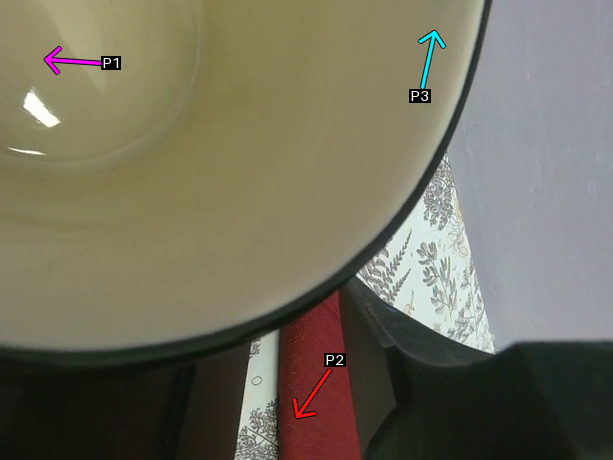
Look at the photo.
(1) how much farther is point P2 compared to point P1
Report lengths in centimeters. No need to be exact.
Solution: 10
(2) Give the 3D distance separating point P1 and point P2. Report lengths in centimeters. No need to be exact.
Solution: 18
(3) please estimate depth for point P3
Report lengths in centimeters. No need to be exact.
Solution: 6
